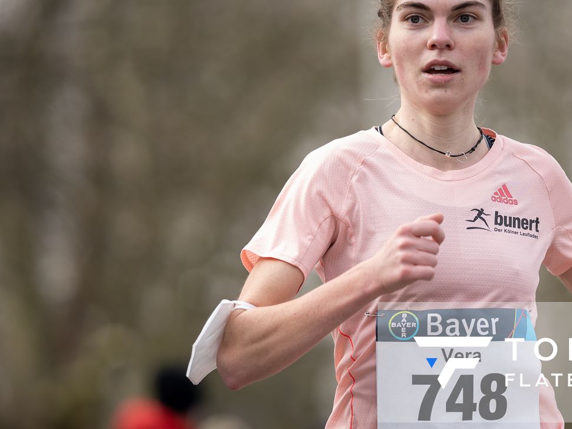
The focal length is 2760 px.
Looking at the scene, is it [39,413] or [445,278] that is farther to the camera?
[39,413]

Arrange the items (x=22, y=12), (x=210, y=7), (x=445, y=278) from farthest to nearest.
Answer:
(x=210, y=7), (x=22, y=12), (x=445, y=278)

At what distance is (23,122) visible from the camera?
93.5 ft

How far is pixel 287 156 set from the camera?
116 ft

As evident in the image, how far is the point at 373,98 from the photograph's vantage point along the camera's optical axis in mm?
6894

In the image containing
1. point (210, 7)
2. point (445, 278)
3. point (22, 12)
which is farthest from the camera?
point (210, 7)

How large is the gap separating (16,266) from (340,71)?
769 cm

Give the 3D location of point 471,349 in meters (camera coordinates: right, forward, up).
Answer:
(0.40, 5.89, -0.29)

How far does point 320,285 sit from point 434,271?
27cm

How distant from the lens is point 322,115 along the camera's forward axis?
36.5m

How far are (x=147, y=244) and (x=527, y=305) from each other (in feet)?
86.9

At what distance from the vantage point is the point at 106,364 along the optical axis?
101ft

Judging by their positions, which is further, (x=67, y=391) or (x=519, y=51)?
(x=519, y=51)

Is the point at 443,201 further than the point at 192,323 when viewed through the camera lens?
No

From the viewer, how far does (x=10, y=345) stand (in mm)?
31139

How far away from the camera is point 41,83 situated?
28.8m

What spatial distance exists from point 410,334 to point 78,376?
24733 mm

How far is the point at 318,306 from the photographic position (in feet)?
18.0

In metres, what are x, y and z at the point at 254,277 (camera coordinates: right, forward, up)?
(-0.07, 5.81, -0.13)

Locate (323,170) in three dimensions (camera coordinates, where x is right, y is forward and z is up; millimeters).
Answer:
(80, 5918, 94)

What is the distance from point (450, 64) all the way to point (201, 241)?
1081 inches

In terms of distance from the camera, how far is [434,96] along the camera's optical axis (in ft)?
19.7

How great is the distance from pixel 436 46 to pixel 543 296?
2.91m
